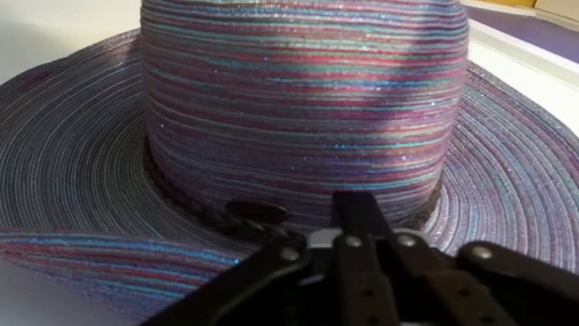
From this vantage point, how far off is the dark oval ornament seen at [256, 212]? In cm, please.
19.9 centimeters.

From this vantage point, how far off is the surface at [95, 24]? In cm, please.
57.8 centimeters.

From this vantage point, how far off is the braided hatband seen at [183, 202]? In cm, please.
20.7 centimeters.

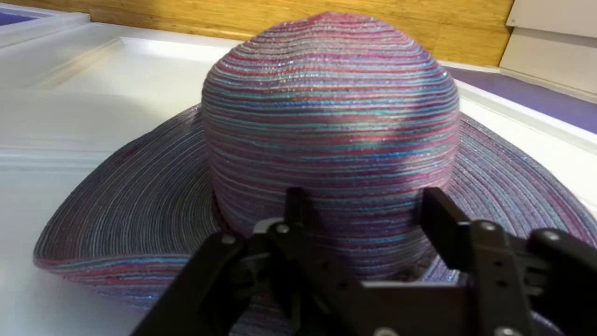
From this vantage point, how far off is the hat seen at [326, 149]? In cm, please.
15.3 centimeters.

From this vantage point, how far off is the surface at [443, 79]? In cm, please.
17.1 centimeters.

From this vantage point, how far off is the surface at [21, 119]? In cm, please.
36.0 centimeters.

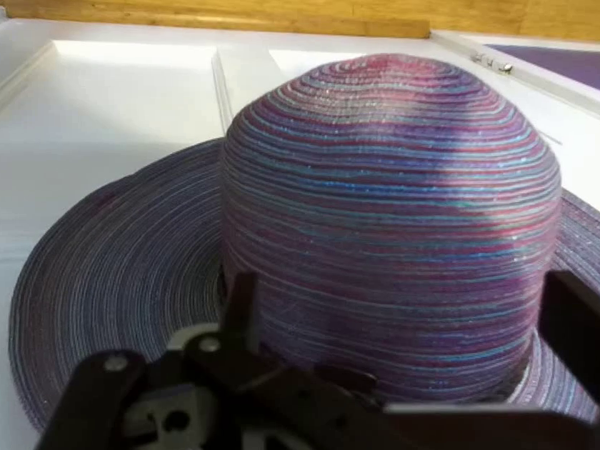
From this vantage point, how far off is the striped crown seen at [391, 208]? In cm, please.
19.6 centimeters.

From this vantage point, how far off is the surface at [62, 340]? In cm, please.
22.9 centimeters.

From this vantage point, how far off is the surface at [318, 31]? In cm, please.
126.9 centimeters.

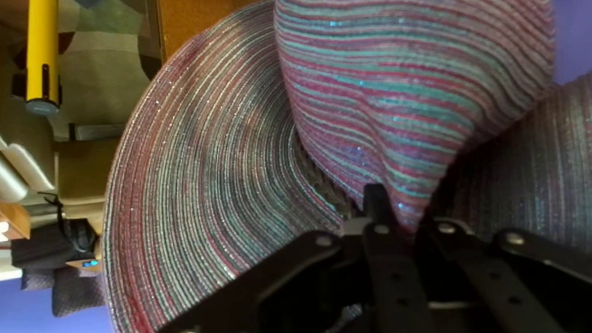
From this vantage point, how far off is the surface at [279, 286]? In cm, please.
10.0 centimeters.

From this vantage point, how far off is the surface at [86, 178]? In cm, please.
250.8 centimeters.

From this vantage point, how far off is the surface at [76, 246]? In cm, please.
349.8 centimeters.

